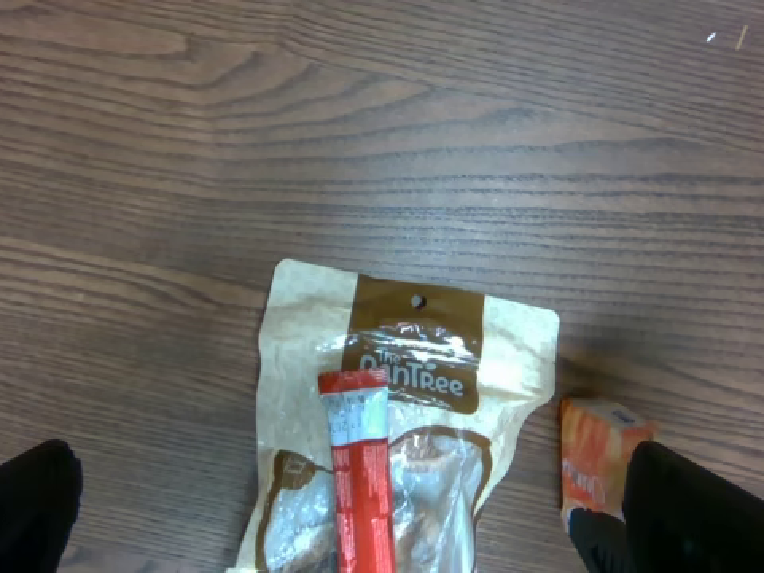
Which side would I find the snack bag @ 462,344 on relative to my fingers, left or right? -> Right, I think.
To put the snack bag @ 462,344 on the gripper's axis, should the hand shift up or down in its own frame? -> It's down in the gripper's frame.
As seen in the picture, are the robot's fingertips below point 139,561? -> No.
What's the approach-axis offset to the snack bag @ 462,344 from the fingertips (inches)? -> Approximately 6.1 inches.
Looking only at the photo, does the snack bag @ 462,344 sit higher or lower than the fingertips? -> In the photo, the snack bag @ 462,344 appears higher than the fingertips.
